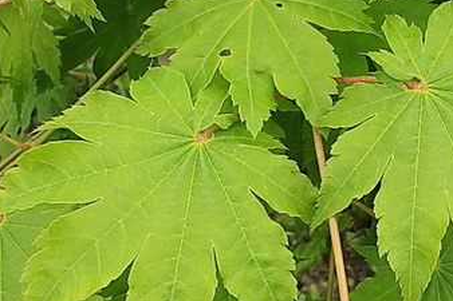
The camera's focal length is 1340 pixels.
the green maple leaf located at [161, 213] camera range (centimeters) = 50
